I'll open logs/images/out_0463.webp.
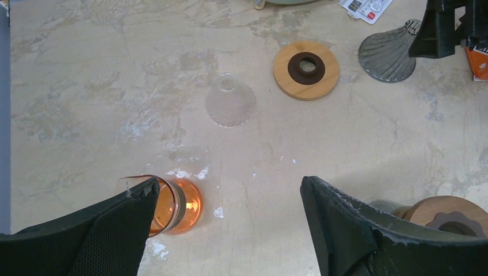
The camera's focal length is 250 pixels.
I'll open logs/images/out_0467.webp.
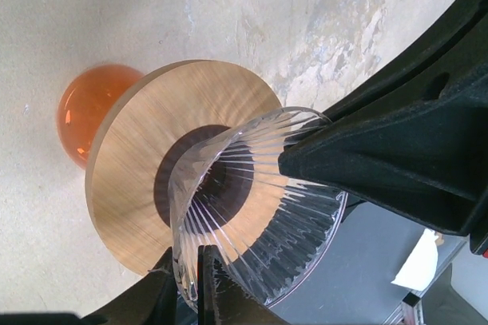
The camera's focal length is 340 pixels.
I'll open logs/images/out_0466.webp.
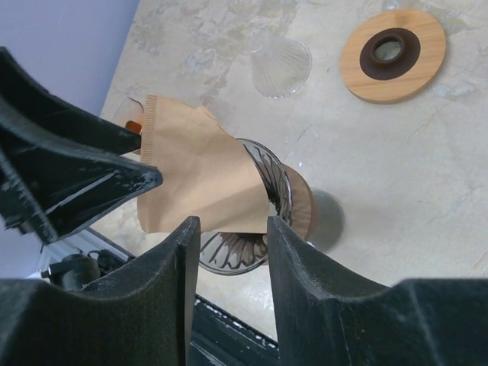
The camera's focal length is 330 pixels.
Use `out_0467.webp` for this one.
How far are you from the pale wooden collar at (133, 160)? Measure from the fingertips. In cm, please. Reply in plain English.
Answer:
Distance is 5.0 centimetres.
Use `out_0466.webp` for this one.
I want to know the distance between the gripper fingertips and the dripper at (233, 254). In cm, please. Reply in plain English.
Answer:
It measures 13.6 centimetres.
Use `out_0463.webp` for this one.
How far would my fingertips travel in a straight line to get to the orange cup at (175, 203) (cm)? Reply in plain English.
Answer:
Estimated at 16.1 centimetres.
